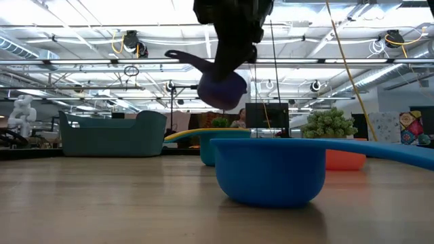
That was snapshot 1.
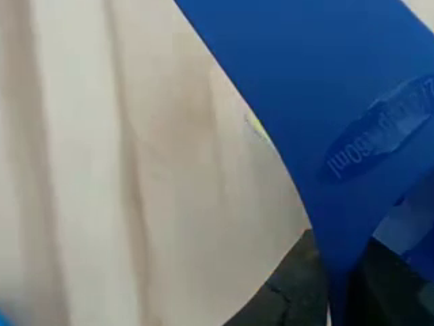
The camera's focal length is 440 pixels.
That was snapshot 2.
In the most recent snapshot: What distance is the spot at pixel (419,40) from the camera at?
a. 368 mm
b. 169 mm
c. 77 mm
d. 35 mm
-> c
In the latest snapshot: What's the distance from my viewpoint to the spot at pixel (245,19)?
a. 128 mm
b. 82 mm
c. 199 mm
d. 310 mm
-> b
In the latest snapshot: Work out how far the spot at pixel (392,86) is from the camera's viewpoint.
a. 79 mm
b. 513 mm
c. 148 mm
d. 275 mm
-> a
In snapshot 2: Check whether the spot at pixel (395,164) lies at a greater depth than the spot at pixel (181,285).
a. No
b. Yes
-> a
